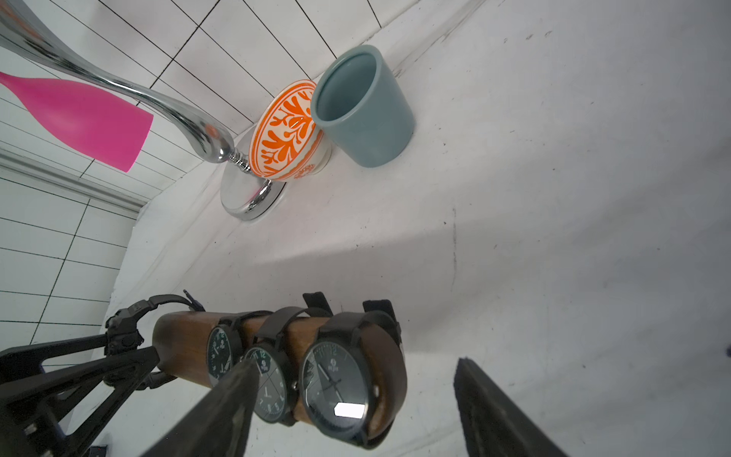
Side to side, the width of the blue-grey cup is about 7.3 centimeters.
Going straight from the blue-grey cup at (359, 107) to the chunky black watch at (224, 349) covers 18.8 centimeters.
